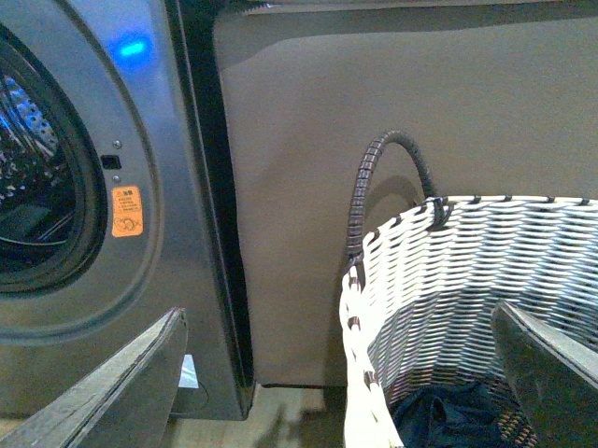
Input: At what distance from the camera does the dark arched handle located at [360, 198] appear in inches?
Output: 10.8
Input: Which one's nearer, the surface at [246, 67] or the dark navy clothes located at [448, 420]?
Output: surface at [246, 67]
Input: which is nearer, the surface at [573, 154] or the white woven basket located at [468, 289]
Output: surface at [573, 154]
